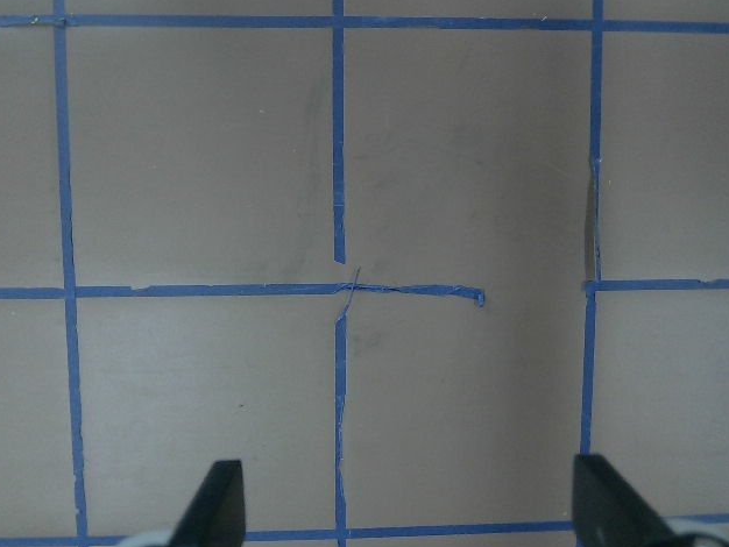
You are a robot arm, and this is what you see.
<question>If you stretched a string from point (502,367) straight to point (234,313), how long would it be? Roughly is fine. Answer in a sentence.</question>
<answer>distance from point (502,367) to point (234,313) is roughly 0.26m</answer>
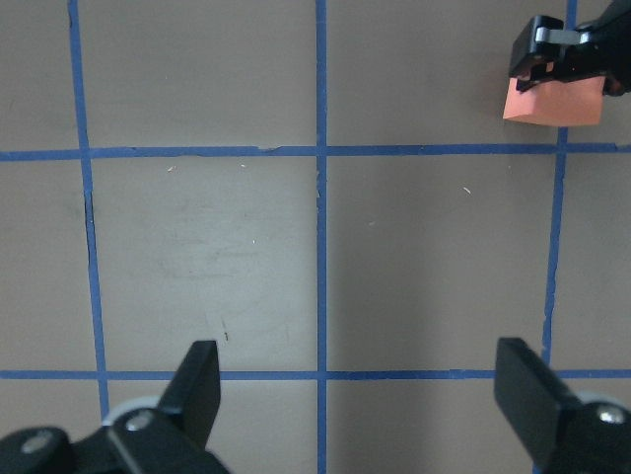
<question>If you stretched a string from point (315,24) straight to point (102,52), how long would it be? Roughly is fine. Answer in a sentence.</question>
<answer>distance from point (315,24) to point (102,52) is roughly 0.21m</answer>
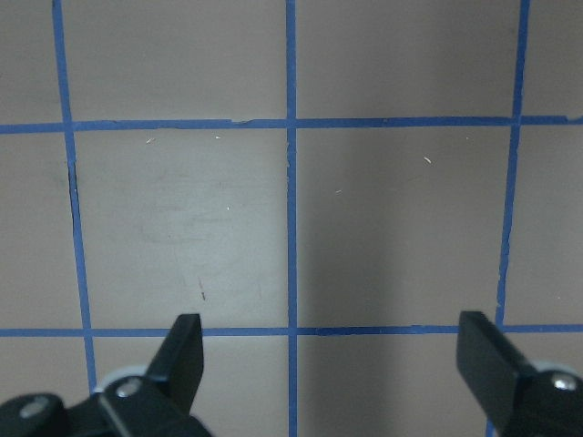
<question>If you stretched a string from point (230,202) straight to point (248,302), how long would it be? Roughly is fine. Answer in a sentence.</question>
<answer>distance from point (230,202) to point (248,302) is roughly 0.12m</answer>
